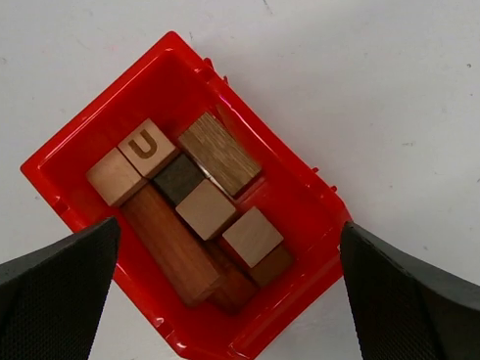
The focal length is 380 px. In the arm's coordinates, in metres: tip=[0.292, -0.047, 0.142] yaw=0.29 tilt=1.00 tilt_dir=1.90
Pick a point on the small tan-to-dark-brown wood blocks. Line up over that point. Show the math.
Small tan-to-dark-brown wood blocks: pixel (200, 208)
Going straight down, the gripper lands at: (244, 226)
Gap right in the image ≈ -0.030 m
Gap up in the image ≈ 0.011 m
Image right, in the arm's axes = (cos(yaw), sin(yaw)) = (cos(0.29), sin(0.29)) = (0.958, 0.286)
Image up, in the arm's axes = (-sin(yaw), cos(yaw)) = (-0.286, 0.958)
Move = gap right · image right + gap up · image up = -0.030 · (0.958, 0.286) + 0.011 · (-0.286, 0.958) = (-0.032, 0.002) m
New position = tip + move = (0.292, -0.047) + (-0.032, 0.002) = (0.260, -0.045) m
Distance to move = √((-0.032)² + 0.002²) = 0.032 m
Lined up before moving (within 0.02 m)? 0.032 ≥ 0.02, so no
